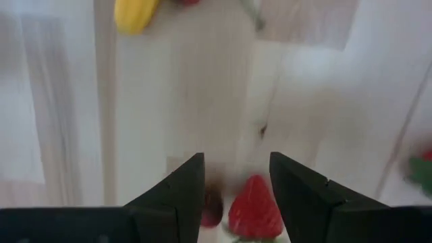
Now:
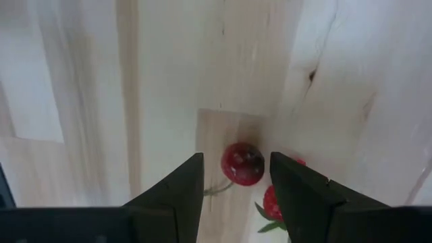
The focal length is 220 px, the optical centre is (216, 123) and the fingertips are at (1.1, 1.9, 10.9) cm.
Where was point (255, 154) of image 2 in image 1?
[216, 199]
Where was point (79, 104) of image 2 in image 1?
[61, 148]
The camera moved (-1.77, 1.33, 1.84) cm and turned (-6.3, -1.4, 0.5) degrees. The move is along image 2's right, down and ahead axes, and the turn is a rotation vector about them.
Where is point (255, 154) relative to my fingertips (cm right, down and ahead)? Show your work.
In image 1: (216, 199)
Lens distortion: small
Corrected for the turn = (216, 199) rotated by (6.3, 1.4, -0.5) degrees = (222, 173)
Shift in x = 222 - 255 = -33 px
Pixels from centre = 222 - 216 = 6 px
Depth = (focal length × move right - pixels from centre × move ahead) / shift = (220 × (-1.77) - 6 × 1.84) / (-33) = (-389.4 - 11.04) / (-33) = -400.44 / (-33) = 12.1 cm
Right of the camera = (x - centre x) × depth / focal length = (255 - 216) × 12.1 / 220 = 2.1 cm
Down from the camera = (y - centre y) × depth / focal length = (154 - 123) × 12.1 / 220 = 1.7 cm
Offset = (right, down, depth) - fingertips = (2.1, 1.7, 12.1) - (1.1, 1.9, 10.9) = (1.0, -0.2, 1.2) cm
Would closing now pinch that exact spot? maybe
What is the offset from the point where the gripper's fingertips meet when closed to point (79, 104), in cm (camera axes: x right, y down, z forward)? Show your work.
In image 1: (61, 148)
Lens distortion: small
Corrected for the turn = (61, 148) rotated by (6.3, 1.4, -0.5) degrees = (70, 125)
Shift in y = 125 - 104 = 21 px
Pixels from centre = 125 - 123 = 2 px
Depth = (focal length × move down - pixels from centre × move ahead) / shift = (220 × 1.33 - 2 × 1.84) / 21 = (292.6 - 3.68) / 21 = 288.92 / 21 = 13.8 cm
Right of the camera = (x - centre x) × depth / focal length = (79 - 216) × 13.8 / 220 = -8.6 cm
Down from the camera = (y - centre y) × depth / focal length = (104 - 123) × 13.8 / 220 = -1.2 cm
Offset = (right, down, depth) - fingertips = (-8.6, -1.2, 13.8) - (1.1, 1.9, 10.9) = (-9.7, -3.1, 2.9) cm
Would closing now pinch that exact spot? no
